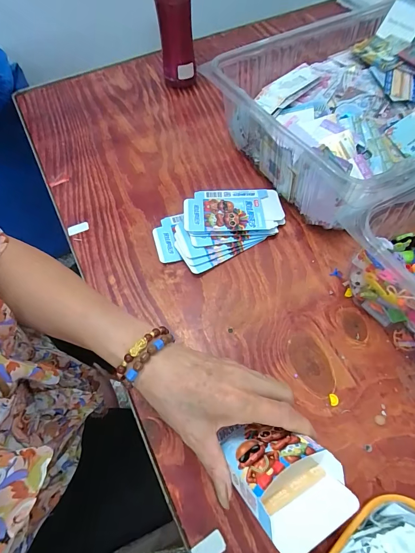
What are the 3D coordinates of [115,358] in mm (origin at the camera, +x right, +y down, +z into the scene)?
(-79, 70, 260)

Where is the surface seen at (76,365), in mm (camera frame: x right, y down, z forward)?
(-187, 127, 434)

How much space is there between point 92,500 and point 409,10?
942 millimetres

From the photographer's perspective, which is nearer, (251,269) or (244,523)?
(244,523)

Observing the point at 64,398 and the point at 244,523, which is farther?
the point at 64,398

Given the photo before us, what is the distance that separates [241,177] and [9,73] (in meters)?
0.56

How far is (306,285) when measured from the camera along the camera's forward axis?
1.390ft

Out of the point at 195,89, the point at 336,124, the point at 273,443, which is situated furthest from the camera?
the point at 195,89

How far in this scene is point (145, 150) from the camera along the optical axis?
0.58 m

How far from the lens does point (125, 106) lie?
646mm

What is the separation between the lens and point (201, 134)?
1.945 feet

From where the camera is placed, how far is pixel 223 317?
40.4 centimetres

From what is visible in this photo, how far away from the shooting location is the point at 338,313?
0.40 meters

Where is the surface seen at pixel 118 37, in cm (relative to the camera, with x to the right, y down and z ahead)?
(-21.6, -57.9, 73.9)

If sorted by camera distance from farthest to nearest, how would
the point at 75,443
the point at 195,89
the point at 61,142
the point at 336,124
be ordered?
1. the point at 195,89
2. the point at 61,142
3. the point at 336,124
4. the point at 75,443

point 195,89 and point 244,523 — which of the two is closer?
point 244,523

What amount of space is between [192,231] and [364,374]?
28.9cm

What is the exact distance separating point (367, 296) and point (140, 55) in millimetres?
782

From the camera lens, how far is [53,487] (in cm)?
33.6

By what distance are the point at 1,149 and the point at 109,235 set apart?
0.43 meters

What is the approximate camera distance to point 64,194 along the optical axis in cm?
53.2

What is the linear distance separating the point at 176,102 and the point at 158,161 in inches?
7.63

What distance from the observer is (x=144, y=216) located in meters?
0.49
